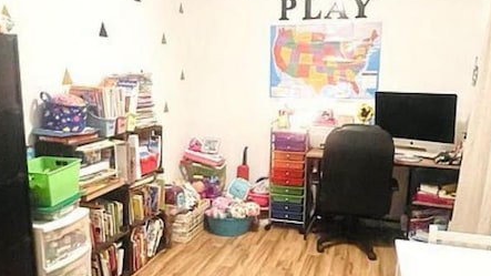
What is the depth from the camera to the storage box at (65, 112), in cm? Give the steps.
Edges: (39, 114), (87, 114)
Real span parallel to the image plane: about 26.1 cm
Span in the image = 87 - 39 = 48 px
Focal length: about 430 px
Depth = focal length * real span / span in the image = 430 * 26.1 / 48 = 233.8 cm
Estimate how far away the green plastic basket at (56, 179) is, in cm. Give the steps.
Edges: (52, 156), (52, 208)
Real span parallel to the image plane: about 25.8 cm
Span in the image = 208 - 156 = 52 px
Depth = focal length * real span / span in the image = 430 * 25.8 / 52 = 213.3 cm
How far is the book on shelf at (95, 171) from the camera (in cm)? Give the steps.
Edges: (79, 173), (110, 167)
Real span parallel to the image plane: about 18.2 cm
Span in the image = sqrt((110 - 79)^2 + (173 - 167)^2) = 32 px
Depth = focal length * real span / span in the image = 430 * 18.2 / 32 = 244.6 cm
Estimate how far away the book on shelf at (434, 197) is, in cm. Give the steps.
Edges: (414, 195), (454, 202)
Real span parallel to the image plane: about 30.9 cm
Span in the image = sqrt((454 - 414)^2 + (202 - 195)^2) = 41 px
Depth = focal length * real span / span in the image = 430 * 30.9 / 41 = 324.1 cm
